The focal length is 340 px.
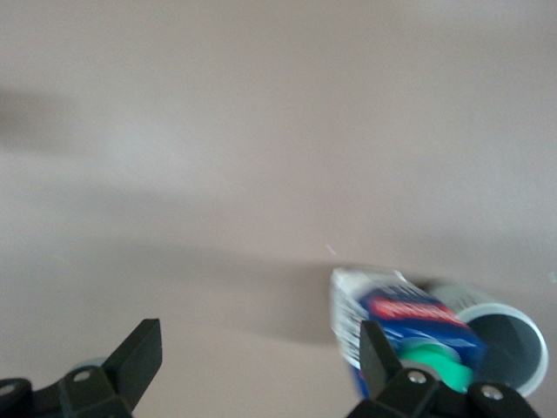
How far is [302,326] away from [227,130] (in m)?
0.25

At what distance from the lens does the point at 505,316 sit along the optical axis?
12.30 inches

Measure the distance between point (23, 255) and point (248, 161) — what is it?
12.81 inches

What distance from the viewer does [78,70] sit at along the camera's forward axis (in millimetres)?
418

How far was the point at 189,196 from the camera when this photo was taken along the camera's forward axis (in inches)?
16.07

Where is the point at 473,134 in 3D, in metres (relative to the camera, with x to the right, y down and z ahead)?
(0.211, -0.086, 0.366)

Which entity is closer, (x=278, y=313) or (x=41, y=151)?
(x=278, y=313)

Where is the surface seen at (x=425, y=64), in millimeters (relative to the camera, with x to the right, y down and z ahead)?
(159, -163, 369)

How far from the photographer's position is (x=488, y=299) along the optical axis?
1.035 feet

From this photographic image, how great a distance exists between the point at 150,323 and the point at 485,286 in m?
0.36

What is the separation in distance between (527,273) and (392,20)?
0.32 m

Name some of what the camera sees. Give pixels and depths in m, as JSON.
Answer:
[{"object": "milk", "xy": [409, 323], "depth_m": 0.236}]

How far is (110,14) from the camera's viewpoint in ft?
1.34

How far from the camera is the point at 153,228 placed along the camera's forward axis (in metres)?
0.42

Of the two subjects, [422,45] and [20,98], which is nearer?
[422,45]

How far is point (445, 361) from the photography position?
0.22m

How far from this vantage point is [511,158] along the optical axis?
1.190 ft

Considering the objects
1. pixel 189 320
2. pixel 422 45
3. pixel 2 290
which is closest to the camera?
pixel 422 45
